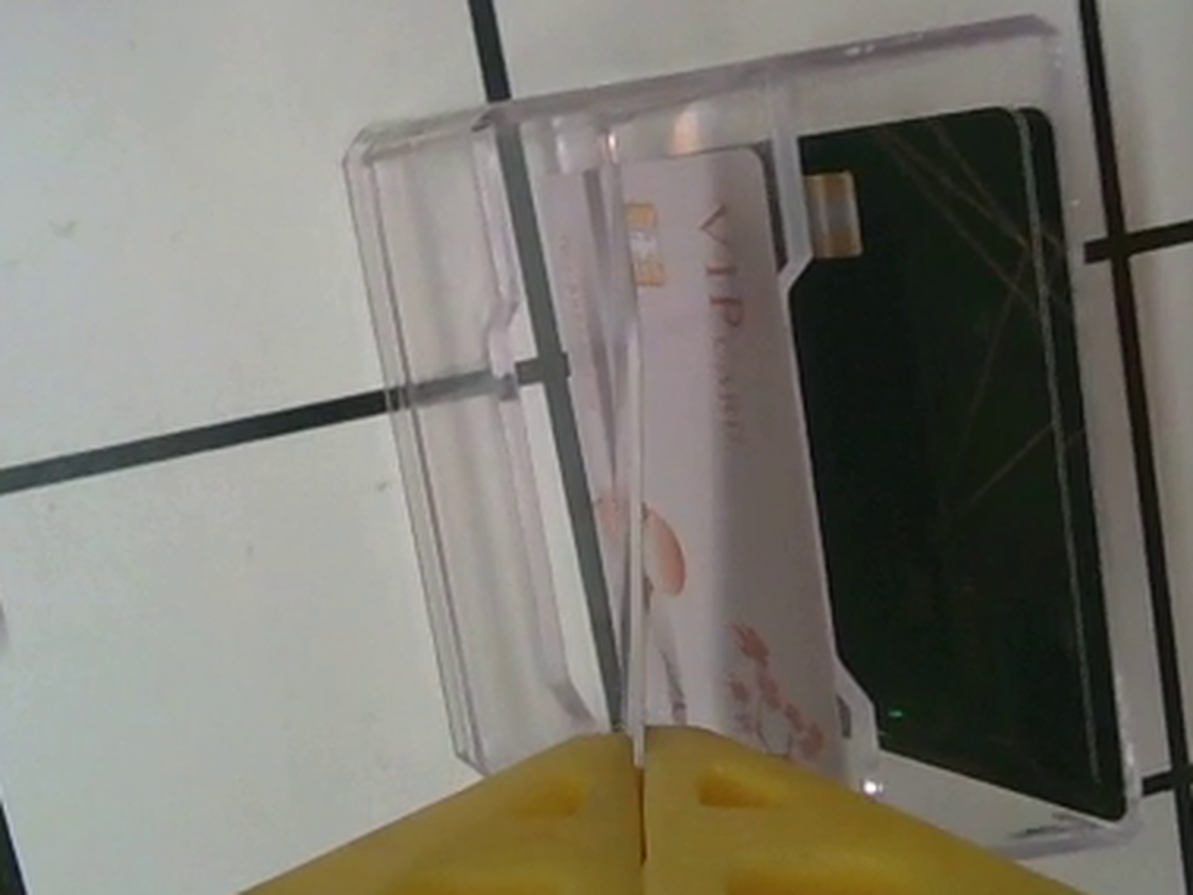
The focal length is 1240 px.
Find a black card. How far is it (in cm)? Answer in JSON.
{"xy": [962, 419], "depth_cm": 15.6}
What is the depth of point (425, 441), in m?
0.197
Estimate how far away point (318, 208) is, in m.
0.190
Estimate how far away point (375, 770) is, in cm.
20.2
